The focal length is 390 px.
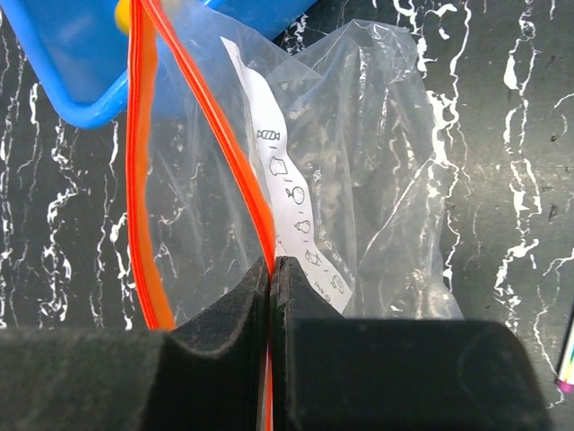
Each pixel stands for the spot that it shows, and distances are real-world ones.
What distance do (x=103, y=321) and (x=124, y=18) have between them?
334mm

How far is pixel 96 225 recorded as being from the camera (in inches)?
18.31

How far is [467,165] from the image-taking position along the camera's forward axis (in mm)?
315

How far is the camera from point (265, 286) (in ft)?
0.425

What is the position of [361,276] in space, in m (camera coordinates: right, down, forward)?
(0.070, 0.057, 0.363)

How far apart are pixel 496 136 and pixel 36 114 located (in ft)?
1.754

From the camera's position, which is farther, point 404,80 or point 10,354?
point 404,80

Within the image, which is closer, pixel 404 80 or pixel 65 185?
pixel 404 80

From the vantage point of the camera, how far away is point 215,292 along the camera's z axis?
405mm

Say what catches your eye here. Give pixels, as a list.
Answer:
- clear zip-top bag [363,180]

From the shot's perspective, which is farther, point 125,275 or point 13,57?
point 13,57

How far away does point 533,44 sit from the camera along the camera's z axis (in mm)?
298

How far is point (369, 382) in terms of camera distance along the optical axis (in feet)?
0.104

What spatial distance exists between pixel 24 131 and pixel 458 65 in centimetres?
52.4

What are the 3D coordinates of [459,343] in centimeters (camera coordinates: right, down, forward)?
(1.5, 1.1, 3.3)

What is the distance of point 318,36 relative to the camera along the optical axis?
36.4 cm

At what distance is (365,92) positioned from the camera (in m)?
0.360

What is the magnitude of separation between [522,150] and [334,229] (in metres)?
0.166
